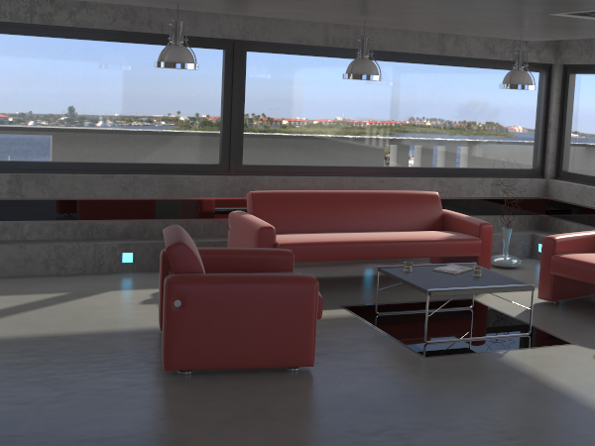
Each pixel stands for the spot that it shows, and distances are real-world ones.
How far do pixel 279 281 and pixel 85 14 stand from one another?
436 cm

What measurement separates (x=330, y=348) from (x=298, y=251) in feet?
5.70

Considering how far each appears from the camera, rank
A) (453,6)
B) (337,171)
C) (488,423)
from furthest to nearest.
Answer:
(337,171) → (453,6) → (488,423)

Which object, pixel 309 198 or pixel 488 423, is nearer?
pixel 488 423

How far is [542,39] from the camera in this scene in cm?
928

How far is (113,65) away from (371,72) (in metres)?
2.81

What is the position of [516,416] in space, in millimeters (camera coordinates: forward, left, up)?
(5438, -1362, -1208)

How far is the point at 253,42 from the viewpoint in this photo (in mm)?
9699

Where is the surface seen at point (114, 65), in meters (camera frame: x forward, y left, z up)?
(9.31, 1.90, 1.64)

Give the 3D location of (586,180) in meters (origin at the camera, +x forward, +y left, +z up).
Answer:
(10.70, -3.60, 0.52)

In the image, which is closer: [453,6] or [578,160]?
[453,6]

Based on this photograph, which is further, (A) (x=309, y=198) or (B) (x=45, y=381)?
(A) (x=309, y=198)

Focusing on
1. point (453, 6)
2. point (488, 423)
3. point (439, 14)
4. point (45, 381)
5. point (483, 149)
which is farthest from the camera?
point (483, 149)

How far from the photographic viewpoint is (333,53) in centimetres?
1006

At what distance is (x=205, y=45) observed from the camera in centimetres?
955

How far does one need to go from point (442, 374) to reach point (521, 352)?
931mm

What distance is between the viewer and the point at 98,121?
30.7 ft

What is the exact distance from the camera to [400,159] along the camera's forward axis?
34.9 feet

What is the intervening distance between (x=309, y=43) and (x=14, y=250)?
3.81 meters

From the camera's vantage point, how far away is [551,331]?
7.46m

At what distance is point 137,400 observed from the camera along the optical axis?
18.2ft

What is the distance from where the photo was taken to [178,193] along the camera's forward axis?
9605 mm

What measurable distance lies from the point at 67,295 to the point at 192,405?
3.04 meters
